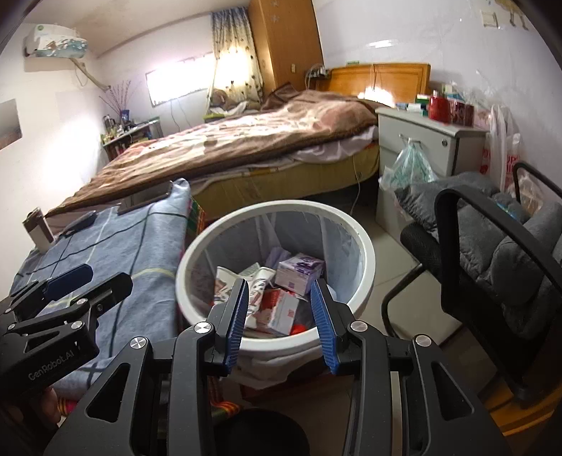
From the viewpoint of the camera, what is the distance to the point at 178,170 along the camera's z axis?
77.4 centimetres

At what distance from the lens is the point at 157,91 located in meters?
2.13

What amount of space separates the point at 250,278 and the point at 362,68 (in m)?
1.61

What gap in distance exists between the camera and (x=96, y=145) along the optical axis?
5.814ft

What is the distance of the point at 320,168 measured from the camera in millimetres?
857

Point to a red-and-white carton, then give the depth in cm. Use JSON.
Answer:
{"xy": [282, 309], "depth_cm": 24.7}

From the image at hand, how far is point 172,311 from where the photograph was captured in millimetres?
221

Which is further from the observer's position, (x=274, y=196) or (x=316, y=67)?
(x=316, y=67)

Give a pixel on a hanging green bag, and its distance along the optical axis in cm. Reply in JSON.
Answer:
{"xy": [411, 166], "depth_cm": 63.5}

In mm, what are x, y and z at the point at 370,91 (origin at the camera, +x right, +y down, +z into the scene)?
(605, -927, 1193)

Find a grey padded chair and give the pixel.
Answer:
(497, 252)

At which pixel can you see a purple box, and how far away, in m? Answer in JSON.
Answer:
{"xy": [300, 268], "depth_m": 0.309}

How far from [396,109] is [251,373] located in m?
0.97

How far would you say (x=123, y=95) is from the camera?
1.95 metres

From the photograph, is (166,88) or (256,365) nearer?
(256,365)

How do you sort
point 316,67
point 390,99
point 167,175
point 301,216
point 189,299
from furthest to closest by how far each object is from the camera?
point 316,67 → point 390,99 → point 167,175 → point 301,216 → point 189,299

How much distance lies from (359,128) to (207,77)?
2385mm

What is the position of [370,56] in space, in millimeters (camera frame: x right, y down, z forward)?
(659, -1257, 1152)

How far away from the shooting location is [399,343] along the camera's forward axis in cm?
7.0

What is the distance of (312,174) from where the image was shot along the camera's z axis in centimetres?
86.7

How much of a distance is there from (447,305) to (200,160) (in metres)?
0.91
